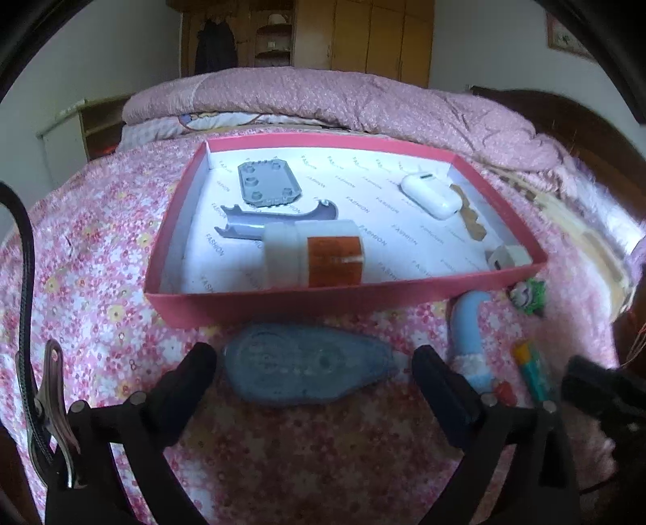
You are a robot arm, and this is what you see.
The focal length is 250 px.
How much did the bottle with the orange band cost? Can't tell from the photo
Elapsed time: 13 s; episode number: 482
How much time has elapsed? The elapsed time is 13 seconds.
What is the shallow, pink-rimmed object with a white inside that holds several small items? A box or box lid
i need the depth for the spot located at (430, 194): 185mm
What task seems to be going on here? A gripper seems to be sorting small items on a bed into or out of a box.
